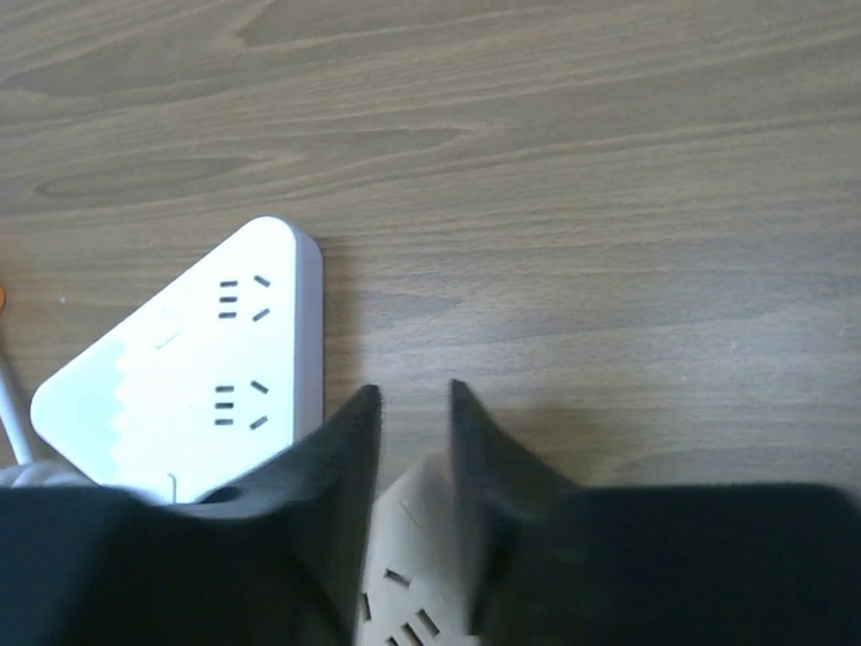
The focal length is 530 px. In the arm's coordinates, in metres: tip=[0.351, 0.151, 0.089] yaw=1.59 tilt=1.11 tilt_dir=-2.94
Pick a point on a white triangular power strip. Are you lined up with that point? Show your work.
White triangular power strip: at (202, 386)
Going straight down, the gripper lands at: (475, 406)
Error right in the picture ~ -0.100 m
Error up in the picture ~ 0.008 m
Picture right, in the arm's axes = (cos(yaw), sin(yaw)) = (cos(1.59), sin(1.59)) = (-0.019, 1.000)
Picture up, in the arm's axes = (-sin(yaw), cos(yaw)) = (-1.000, -0.019)
Move = error right * picture right + error up * picture up = -0.100 * (-0.019, 1.000) + 0.008 * (-1.000, -0.019) = (-0.006, -0.100) m
Goal = tip + move = (0.351, 0.151) + (-0.006, -0.100) = (0.345, 0.051) m
Distance to move = sqrt((-0.006)**2 + (-0.100)**2) = 0.100 m
Lined up (within 0.02 m)? 0.100 >= 0.02, so no
